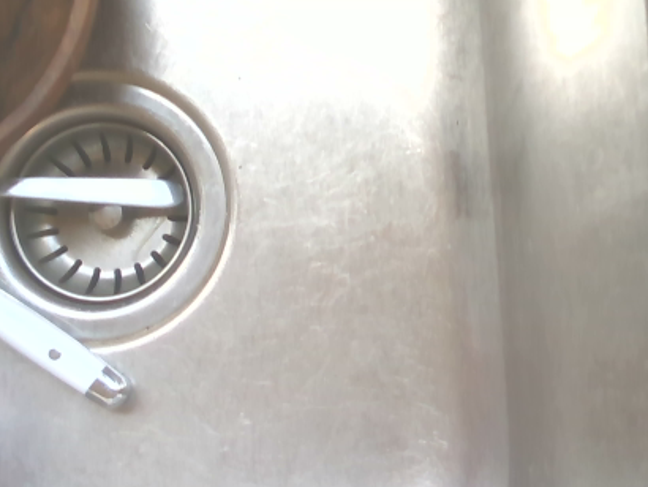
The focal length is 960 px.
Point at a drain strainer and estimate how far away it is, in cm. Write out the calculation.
Position in the image: (98, 253)
Edges: (81, 301), (125, 125)
Apparent size = √((125 − 81)² + (301 − 125)²) = 181 px
Physical size ≈ 7.7 cm
Depth = focal length × physical size / apparent size = 960 × 7.7 / 181 = 40.8 cm
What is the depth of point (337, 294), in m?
0.405
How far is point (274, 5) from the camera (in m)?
0.414
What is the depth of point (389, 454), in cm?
39.9
